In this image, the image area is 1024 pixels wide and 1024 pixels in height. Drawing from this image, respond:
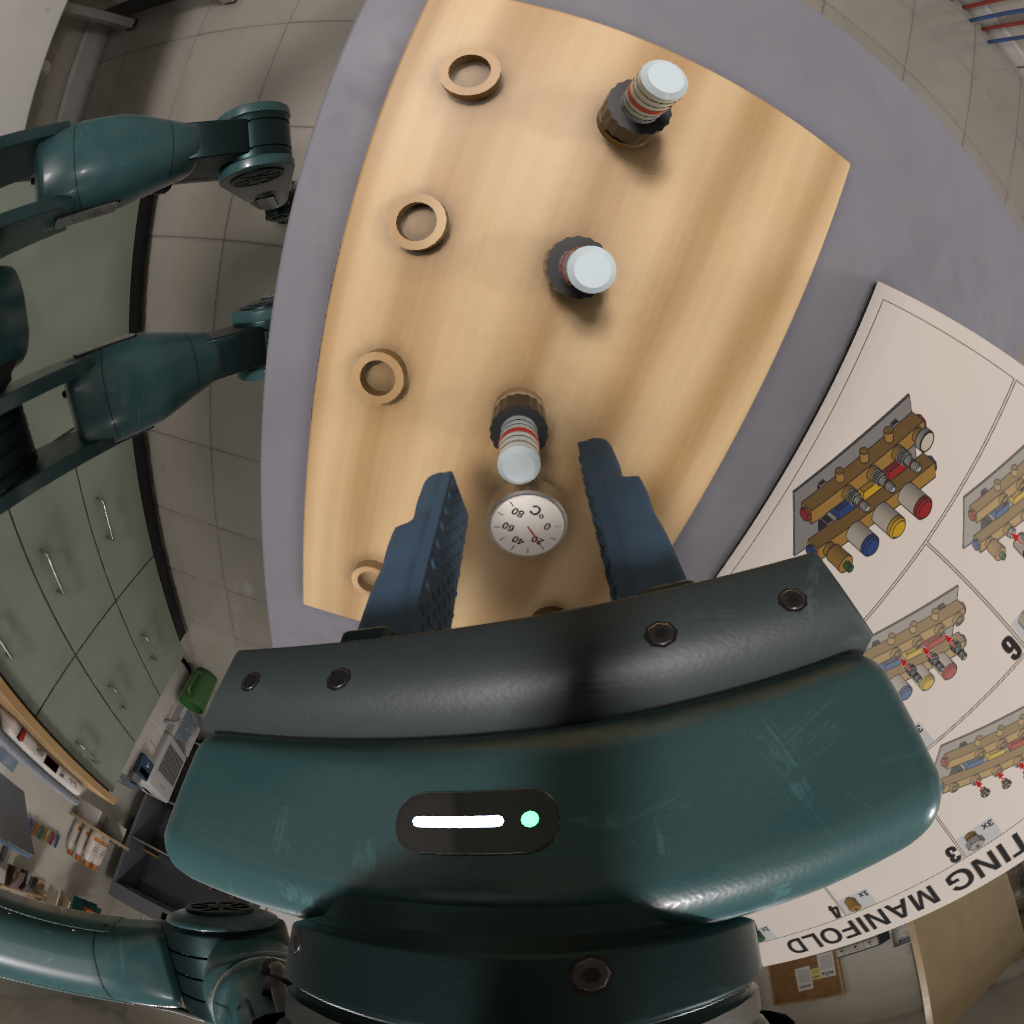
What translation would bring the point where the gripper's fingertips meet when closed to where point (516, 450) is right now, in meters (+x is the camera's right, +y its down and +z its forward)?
(-0.001, -0.011, 0.007)

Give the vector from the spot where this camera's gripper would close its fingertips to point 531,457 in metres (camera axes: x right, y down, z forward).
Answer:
(0.004, -0.009, 0.008)

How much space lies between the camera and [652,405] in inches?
8.20

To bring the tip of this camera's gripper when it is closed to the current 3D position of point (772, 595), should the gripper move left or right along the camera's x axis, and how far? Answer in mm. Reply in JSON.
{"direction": "right", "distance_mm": 35}

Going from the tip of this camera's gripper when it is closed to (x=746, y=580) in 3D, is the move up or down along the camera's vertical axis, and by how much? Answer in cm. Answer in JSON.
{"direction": "down", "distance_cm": 2.1}

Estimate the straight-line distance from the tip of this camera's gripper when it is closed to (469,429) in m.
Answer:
0.076

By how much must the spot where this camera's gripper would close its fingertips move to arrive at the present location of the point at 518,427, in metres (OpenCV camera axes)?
(0.000, -0.023, 0.021)

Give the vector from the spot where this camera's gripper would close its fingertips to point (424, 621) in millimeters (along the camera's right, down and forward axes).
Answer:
(-23, 36, -54)

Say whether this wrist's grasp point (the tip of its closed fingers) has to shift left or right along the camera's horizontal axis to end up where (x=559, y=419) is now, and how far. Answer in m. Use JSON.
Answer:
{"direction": "right", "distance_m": 0.021}

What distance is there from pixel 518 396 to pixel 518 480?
4.9 cm

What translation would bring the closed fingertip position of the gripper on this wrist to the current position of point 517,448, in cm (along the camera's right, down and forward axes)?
(-0.1, -1.2, 0.7)

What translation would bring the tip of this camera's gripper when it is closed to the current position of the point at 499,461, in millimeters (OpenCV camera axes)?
(-8, -8, 10)

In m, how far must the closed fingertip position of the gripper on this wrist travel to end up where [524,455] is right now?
0.012

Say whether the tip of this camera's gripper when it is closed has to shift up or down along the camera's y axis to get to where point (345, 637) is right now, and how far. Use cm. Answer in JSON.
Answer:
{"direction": "down", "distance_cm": 3.7}

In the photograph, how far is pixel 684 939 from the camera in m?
0.024

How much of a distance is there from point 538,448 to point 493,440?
30 mm

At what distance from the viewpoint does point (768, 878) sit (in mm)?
27

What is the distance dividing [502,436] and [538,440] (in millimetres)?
15

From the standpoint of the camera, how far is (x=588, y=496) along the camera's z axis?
0.125m

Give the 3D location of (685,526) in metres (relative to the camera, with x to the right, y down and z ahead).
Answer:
(0.107, 0.009, 0.258)
